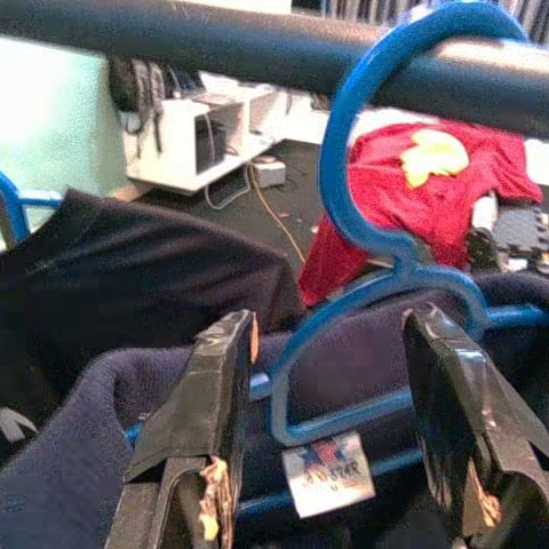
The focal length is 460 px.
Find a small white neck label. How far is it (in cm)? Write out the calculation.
Location: (327, 476)
Edges: (288, 486), (368, 463)
Apparent size = sqrt((368 - 288)**2 + (486 - 463)**2) = 83 px
Actual size ~ 3.3 cm
Distance = focal length * actual size / apparent size = 460 * 3.3 / 83 = 18.3 cm
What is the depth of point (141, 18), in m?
0.11
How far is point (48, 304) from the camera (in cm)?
23.6
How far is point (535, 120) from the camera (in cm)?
9.8
